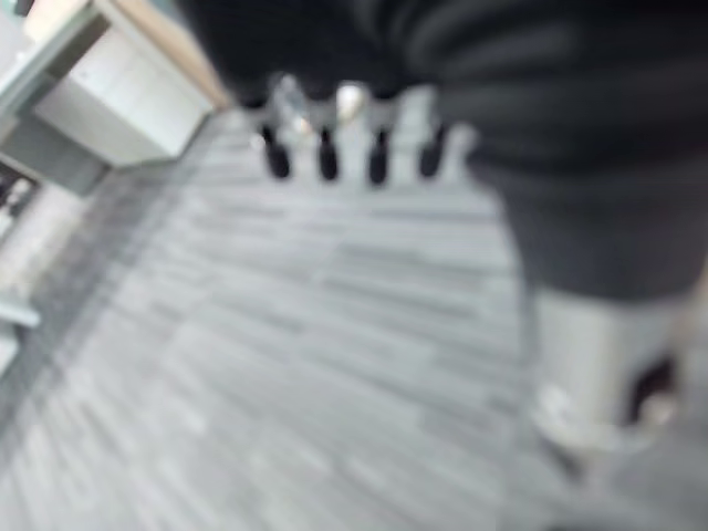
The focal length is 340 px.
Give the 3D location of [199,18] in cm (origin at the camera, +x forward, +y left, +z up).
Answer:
(7.9, 3.7, 6.2)

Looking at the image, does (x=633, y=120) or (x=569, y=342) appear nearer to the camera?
(x=633, y=120)

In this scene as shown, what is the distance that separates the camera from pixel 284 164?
0.481ft

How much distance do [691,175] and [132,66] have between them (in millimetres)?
1807

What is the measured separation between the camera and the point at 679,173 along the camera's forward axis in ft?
0.207

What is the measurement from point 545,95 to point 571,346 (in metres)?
0.067

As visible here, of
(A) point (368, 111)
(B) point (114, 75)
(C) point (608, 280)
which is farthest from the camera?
(B) point (114, 75)

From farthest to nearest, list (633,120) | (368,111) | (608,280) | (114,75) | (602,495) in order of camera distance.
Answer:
(114,75) → (602,495) → (368,111) → (608,280) → (633,120)

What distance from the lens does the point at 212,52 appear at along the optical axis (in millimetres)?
87

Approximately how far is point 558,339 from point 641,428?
0.269 ft

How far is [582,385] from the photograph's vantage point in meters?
0.104

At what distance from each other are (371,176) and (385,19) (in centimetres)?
8.4

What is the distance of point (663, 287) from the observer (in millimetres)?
94

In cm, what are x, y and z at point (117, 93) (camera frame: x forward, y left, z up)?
(133.3, 93.7, 75.2)

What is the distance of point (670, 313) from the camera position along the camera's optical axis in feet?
0.310

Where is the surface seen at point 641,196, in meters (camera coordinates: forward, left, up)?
(0.067, -0.054, 0.018)

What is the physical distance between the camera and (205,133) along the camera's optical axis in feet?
4.711

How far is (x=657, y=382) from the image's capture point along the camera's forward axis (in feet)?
0.385

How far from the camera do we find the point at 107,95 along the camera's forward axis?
1315 mm

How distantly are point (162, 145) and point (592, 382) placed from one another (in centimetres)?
173.1

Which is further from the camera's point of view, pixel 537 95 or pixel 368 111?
pixel 368 111

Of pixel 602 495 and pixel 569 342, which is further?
pixel 602 495
